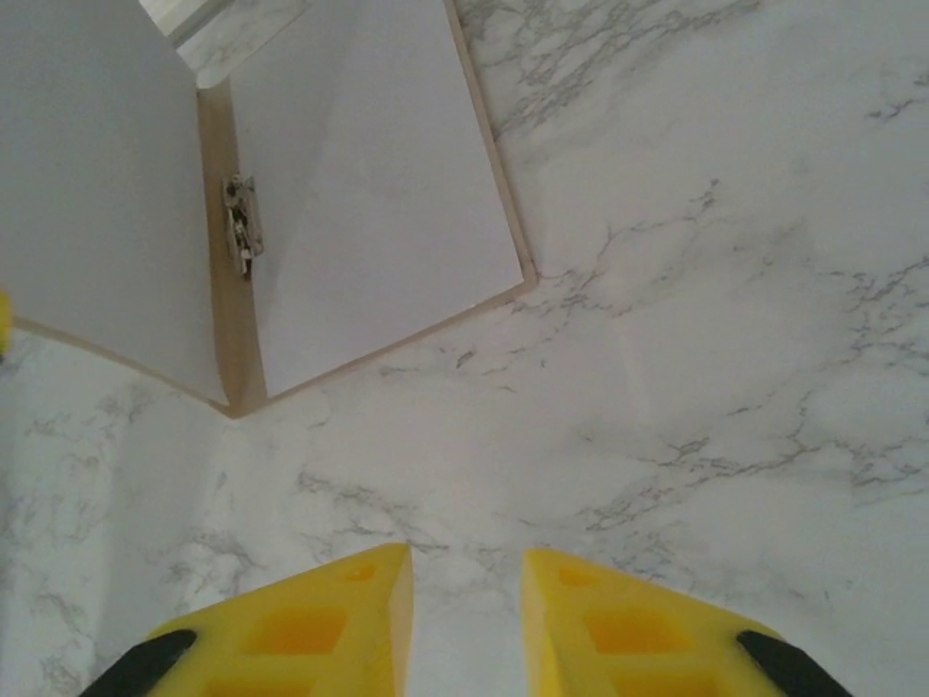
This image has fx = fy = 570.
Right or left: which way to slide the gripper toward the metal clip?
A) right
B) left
B
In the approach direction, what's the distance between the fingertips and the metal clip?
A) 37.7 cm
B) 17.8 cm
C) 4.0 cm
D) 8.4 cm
A
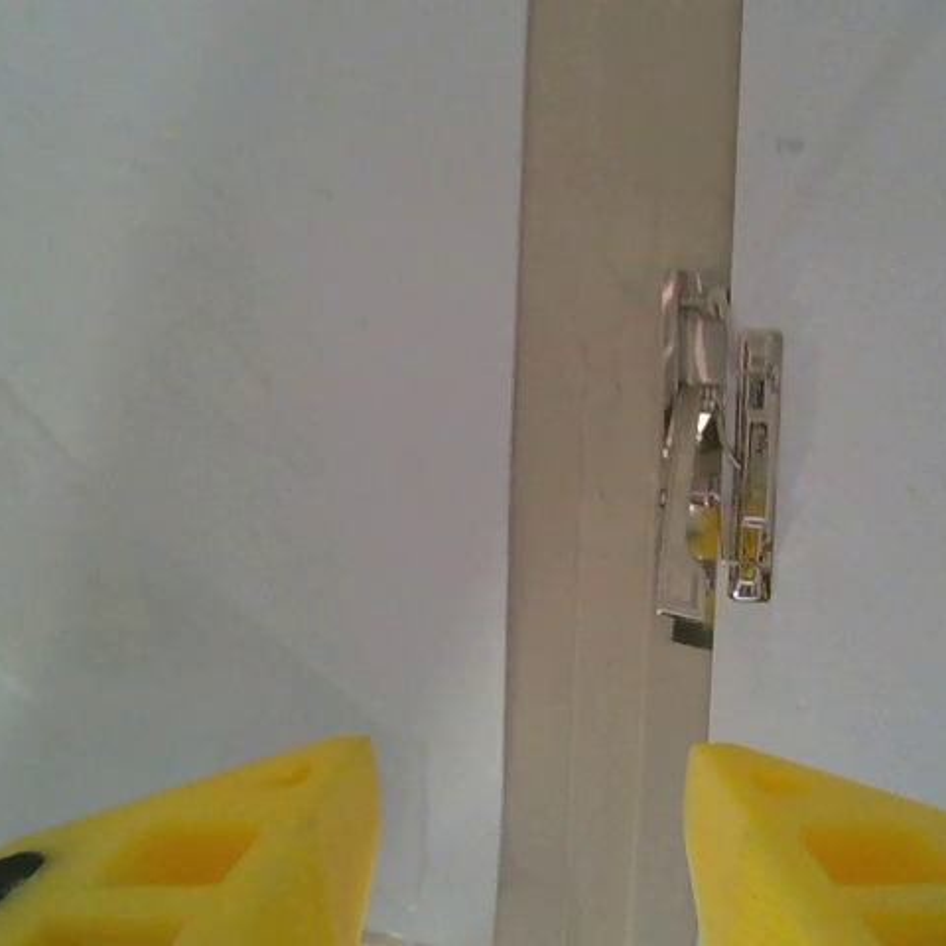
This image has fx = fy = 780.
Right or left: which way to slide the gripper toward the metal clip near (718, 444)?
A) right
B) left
A
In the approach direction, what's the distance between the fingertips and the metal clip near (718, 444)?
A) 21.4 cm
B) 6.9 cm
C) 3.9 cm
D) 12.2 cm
D
